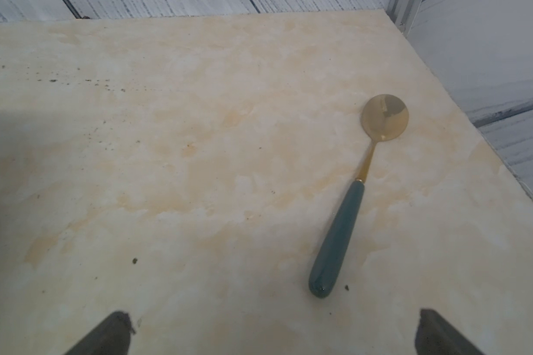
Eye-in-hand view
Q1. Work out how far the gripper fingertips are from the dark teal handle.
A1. 10.0 cm

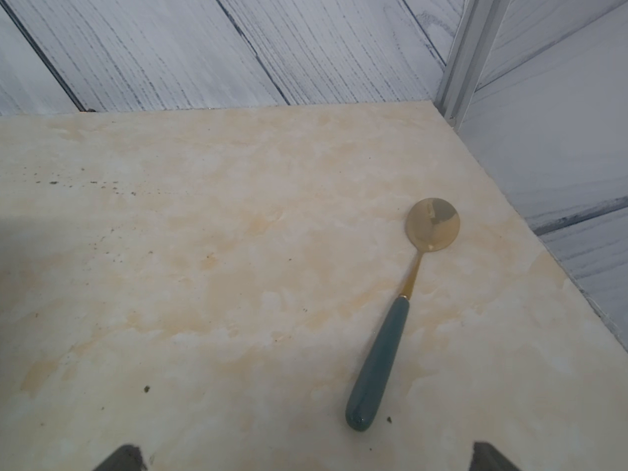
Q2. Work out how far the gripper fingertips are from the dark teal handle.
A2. 9.7 cm

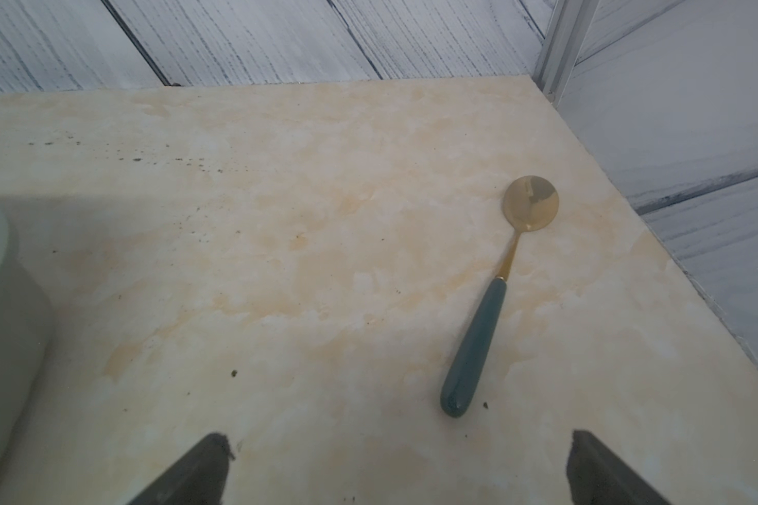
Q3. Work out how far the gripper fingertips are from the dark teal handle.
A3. 10.0 cm

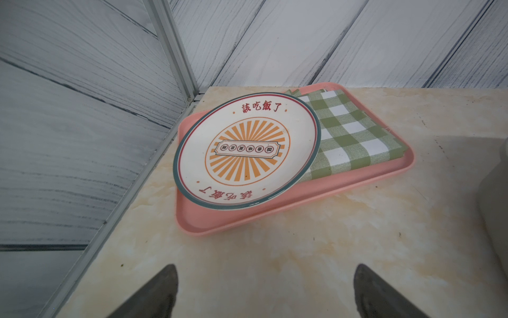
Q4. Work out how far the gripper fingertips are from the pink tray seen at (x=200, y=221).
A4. 12.4 cm

